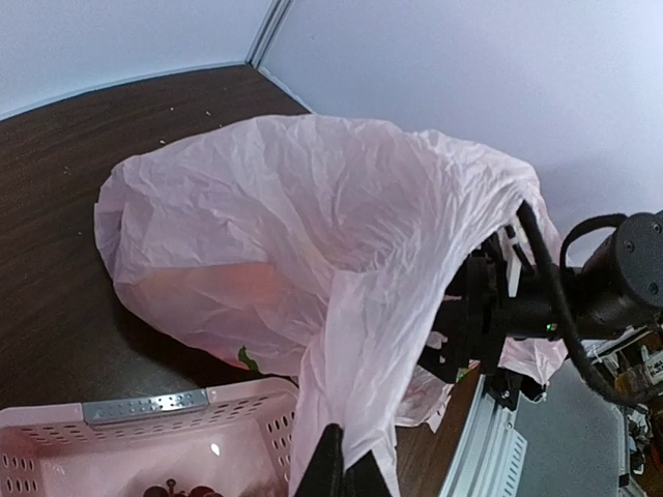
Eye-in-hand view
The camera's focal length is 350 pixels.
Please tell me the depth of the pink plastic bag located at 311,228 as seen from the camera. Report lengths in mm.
165 millimeters
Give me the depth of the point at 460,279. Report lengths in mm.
216 millimeters
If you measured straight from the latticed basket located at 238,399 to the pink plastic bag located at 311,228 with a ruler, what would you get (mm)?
122 millimeters
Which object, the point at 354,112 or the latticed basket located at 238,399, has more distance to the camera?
The point at 354,112
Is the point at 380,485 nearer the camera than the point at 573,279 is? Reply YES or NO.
YES
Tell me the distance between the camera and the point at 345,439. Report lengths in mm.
79 millimeters
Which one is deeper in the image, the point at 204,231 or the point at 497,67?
The point at 497,67
